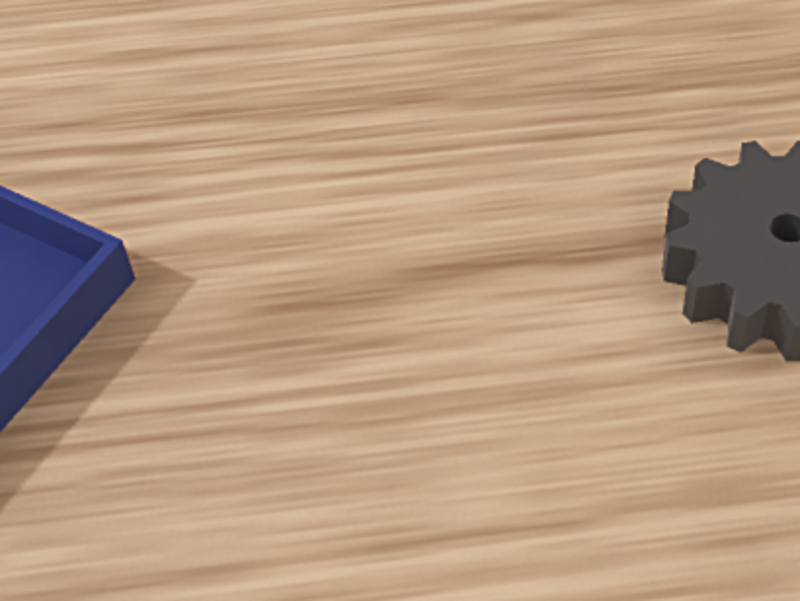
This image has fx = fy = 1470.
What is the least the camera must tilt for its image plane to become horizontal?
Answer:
38°
